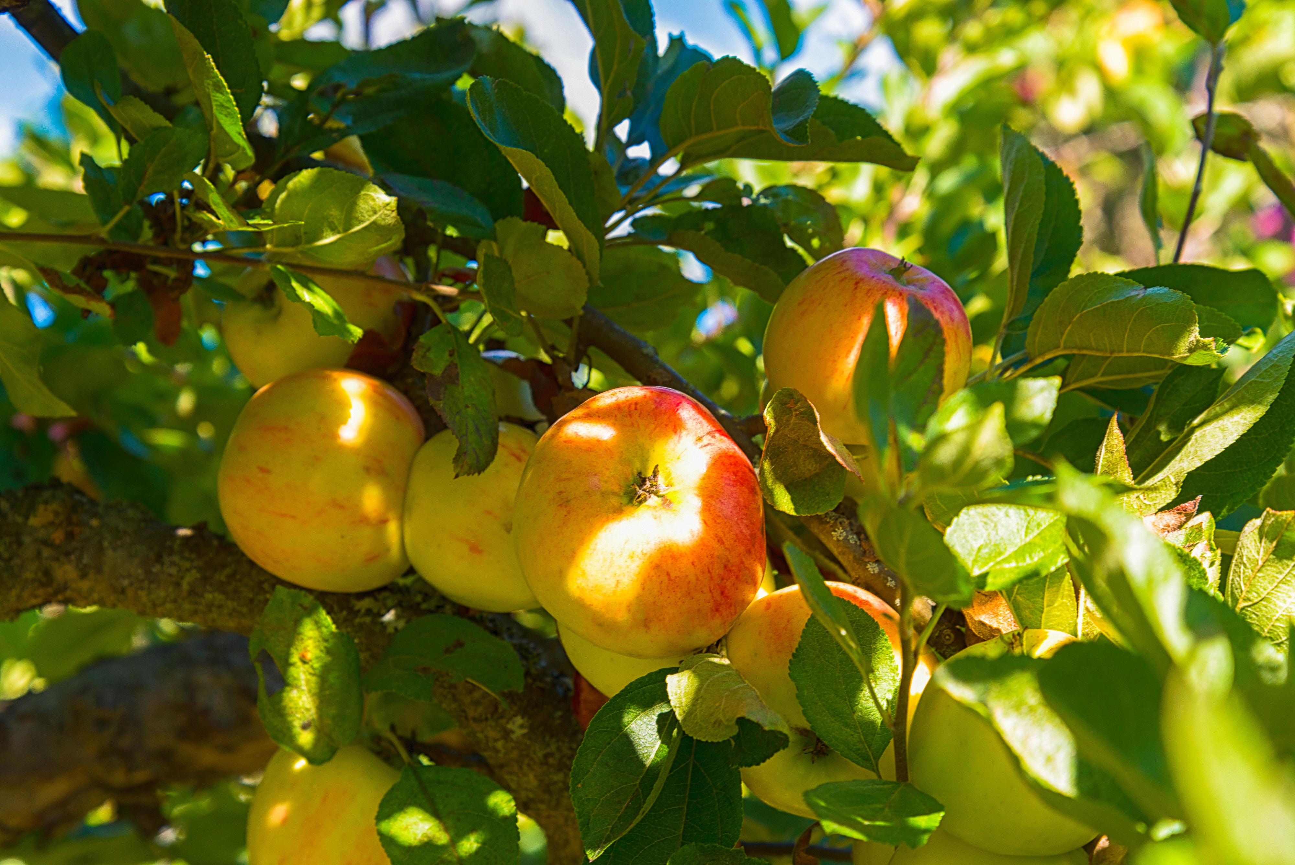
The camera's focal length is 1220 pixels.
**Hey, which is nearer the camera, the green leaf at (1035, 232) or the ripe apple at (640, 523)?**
ripe apple

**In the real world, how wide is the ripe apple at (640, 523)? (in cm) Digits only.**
7.0

